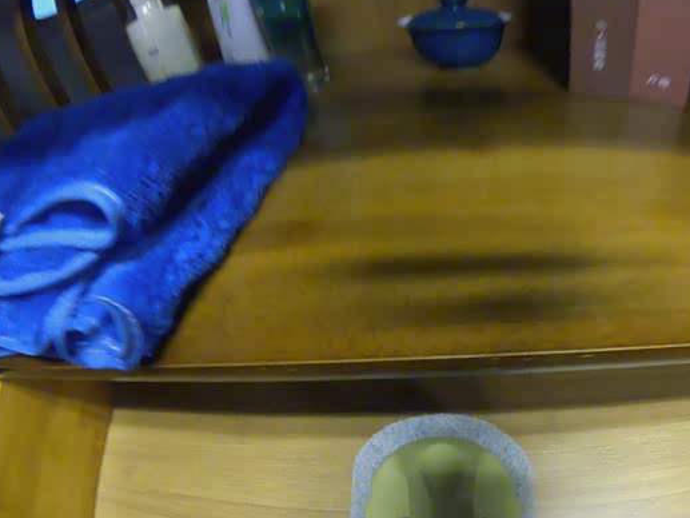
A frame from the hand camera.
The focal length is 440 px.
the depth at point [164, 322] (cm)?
13.5
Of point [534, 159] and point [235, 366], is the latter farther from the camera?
No.
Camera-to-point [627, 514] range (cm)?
13.6
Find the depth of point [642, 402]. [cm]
17.7
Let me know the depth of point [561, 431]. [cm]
18.0
